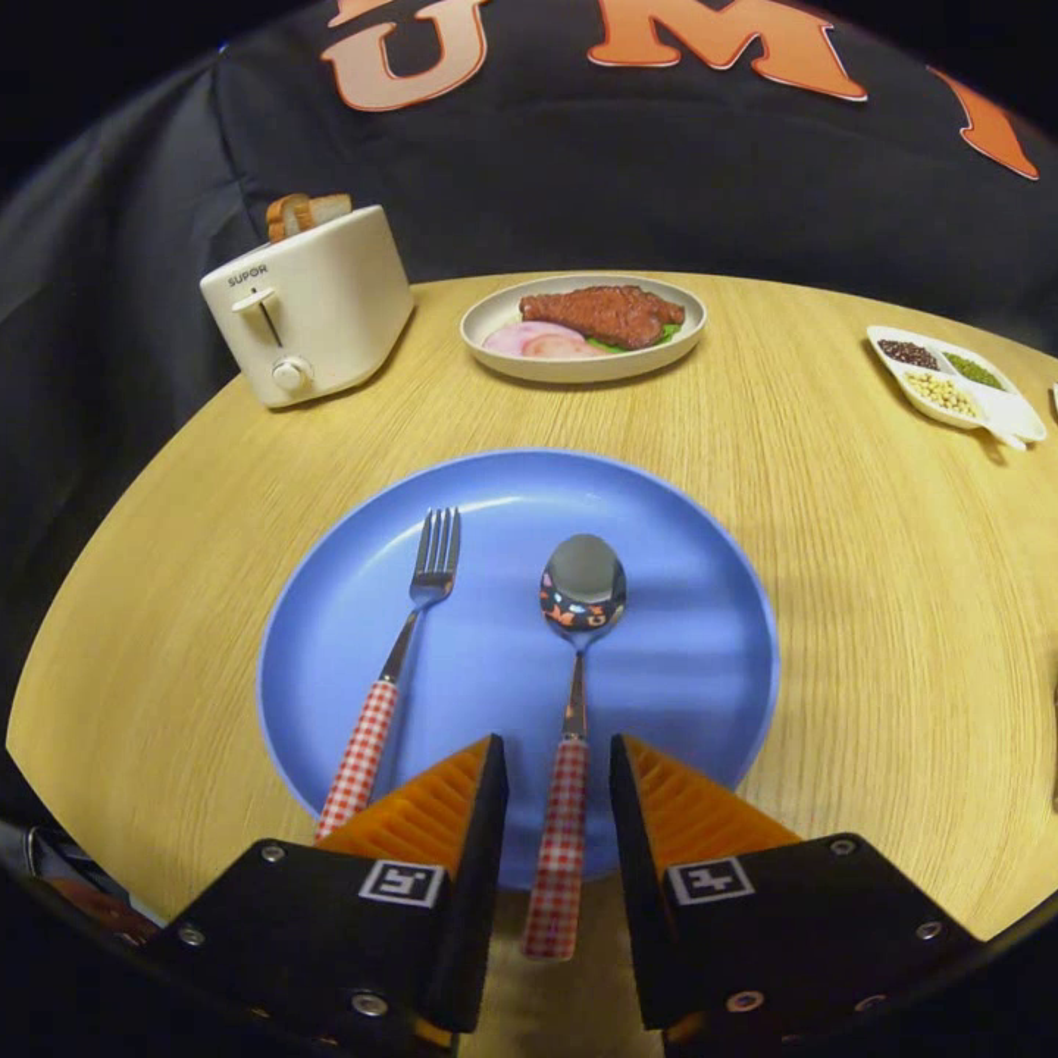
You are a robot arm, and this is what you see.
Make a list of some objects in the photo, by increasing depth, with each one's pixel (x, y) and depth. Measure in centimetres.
blue plate: [691, 669]; 18.3 cm
metal spoon: [582, 585]; 19.5 cm
metal fork: [434, 575]; 22.7 cm
white toaster: [315, 312]; 29.7 cm
brown cooked meat: [626, 318]; 35.8 cm
white oval plate: [498, 309]; 40.7 cm

